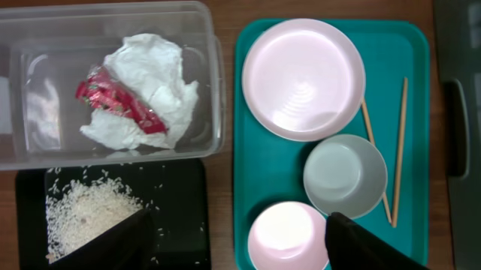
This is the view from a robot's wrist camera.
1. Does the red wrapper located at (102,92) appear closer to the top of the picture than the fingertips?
Yes.
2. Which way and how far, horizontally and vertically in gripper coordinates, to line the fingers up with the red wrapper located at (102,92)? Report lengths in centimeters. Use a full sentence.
The sideways and vertical offset from the gripper's axis to the red wrapper located at (102,92) is 19.8 centimeters to the left and 2.5 centimeters down.
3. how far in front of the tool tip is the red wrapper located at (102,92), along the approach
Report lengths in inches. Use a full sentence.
The approach depth from the fingertips to the red wrapper located at (102,92) is about 10.5 inches.
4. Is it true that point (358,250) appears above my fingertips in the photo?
No.
